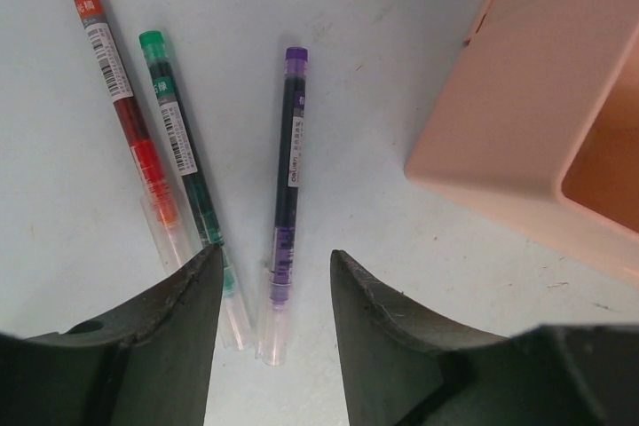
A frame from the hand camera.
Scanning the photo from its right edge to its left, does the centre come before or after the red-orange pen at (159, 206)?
Before.

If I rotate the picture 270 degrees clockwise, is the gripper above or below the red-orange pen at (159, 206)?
Above.

